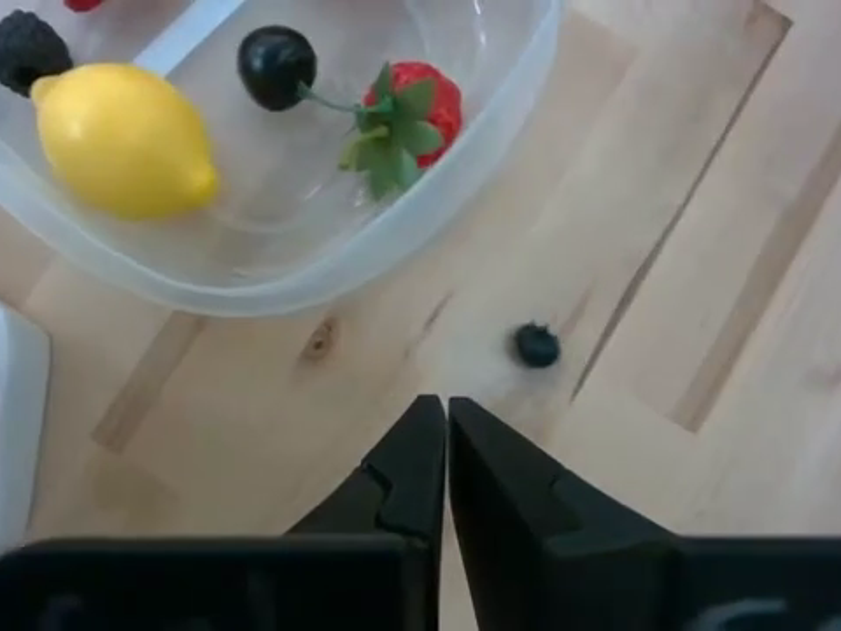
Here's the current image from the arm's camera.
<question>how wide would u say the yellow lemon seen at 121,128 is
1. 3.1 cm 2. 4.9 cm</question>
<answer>2. 4.9 cm</answer>
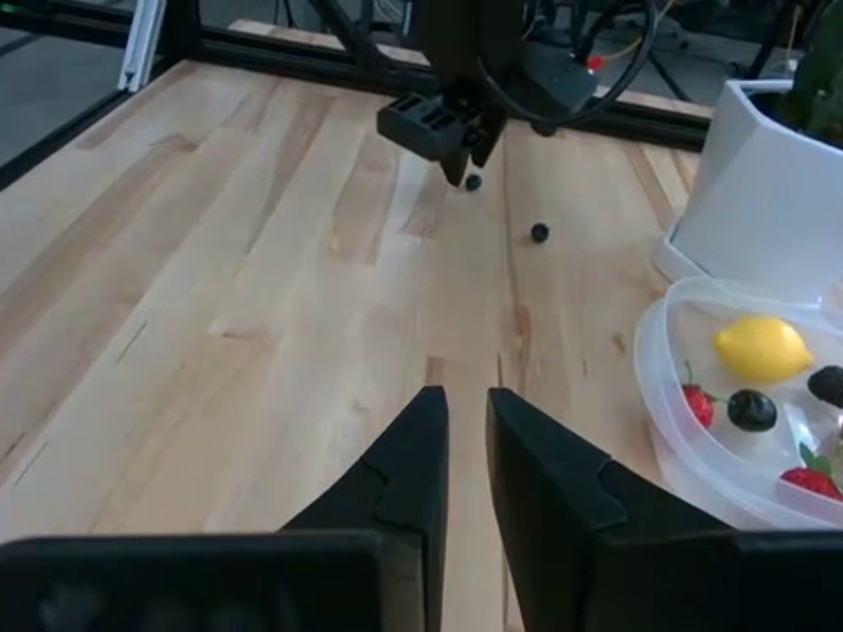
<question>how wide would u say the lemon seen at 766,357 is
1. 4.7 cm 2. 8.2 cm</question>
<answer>1. 4.7 cm</answer>
